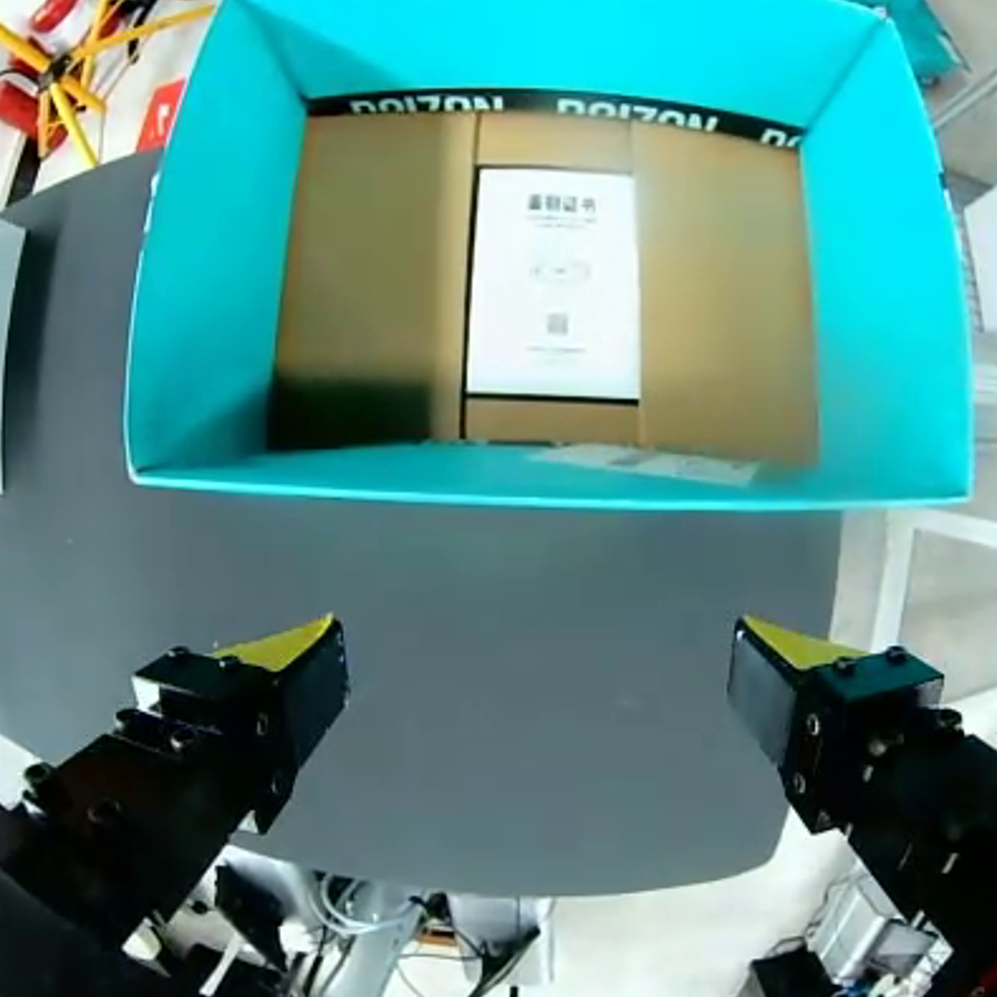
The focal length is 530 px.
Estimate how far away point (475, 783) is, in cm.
35.4
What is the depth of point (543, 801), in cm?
35.4
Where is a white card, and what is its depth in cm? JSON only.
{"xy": [554, 321], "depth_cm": 34.6}
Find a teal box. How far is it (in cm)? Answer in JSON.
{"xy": [306, 44], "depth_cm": 25.2}
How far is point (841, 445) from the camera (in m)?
0.32
